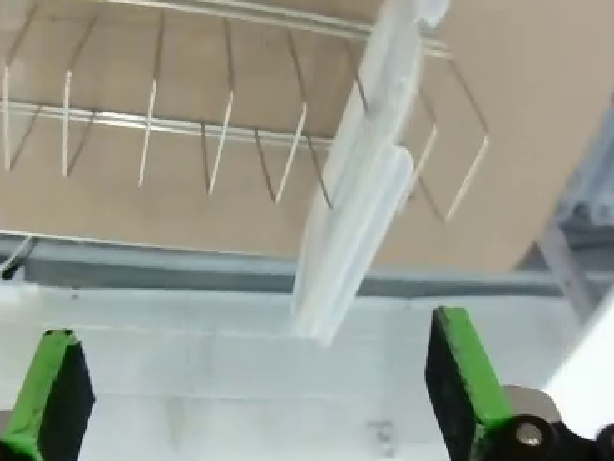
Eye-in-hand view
Point <591, 104> from point <423, 115>, distance? Measure in cm. Format: JSON
Answer: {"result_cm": 14.5}
Find the distance between point <237, 125> and the camera. Measure in cm. Format: JSON
Answer: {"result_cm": 40.9}
I'm trying to tell which is farther from the camera, point <42, 275> or point <423, 115>. Format: JSON
Answer: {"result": "point <42, 275>"}
distance from camera to point <250, 453>? Measure in cm. Format: JSON
Answer: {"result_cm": 139.1}
